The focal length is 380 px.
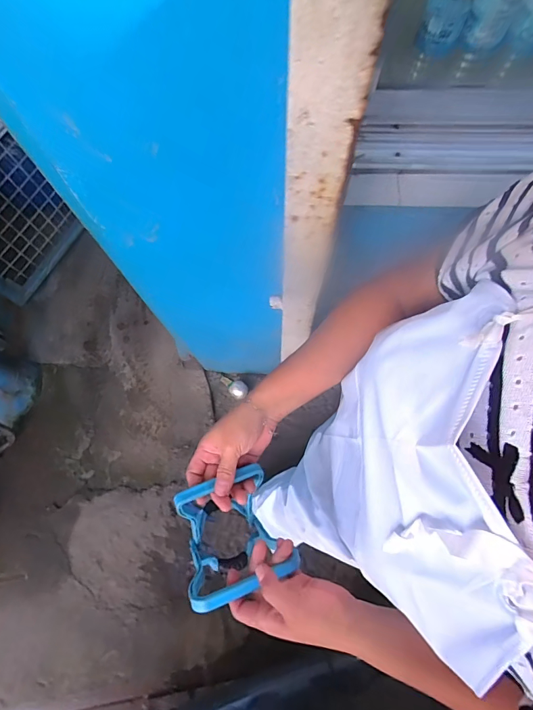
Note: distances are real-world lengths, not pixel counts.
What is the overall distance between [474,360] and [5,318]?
64.71 inches

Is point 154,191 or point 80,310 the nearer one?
point 154,191

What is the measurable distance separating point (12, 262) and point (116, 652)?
1.38m

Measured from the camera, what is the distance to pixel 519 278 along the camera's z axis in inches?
9.21

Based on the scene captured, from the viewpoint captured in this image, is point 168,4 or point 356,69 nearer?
point 356,69

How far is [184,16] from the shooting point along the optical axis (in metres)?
0.32

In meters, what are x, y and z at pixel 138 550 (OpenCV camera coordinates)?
(-0.446, 0.685, 1.328)

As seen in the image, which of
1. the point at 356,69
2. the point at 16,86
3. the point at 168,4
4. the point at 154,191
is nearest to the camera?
the point at 356,69

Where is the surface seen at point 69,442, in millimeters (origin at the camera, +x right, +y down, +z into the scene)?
(-751, 334, 1446)

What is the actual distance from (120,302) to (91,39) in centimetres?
125.7

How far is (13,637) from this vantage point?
126.7 centimetres

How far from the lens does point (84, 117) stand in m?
0.41

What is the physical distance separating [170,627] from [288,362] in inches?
48.76

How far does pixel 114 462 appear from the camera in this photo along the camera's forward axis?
4.628 feet

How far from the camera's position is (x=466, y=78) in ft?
1.89

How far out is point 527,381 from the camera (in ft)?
0.70

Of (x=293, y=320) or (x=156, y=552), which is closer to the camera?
(x=293, y=320)

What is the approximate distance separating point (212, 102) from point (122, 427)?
1275 mm

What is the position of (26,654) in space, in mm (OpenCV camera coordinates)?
(-792, 986, 1251)

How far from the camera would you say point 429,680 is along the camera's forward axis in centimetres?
34.6

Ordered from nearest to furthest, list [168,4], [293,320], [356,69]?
[356,69], [168,4], [293,320]

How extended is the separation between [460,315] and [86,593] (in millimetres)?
1531

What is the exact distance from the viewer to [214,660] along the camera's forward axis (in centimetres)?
121.6
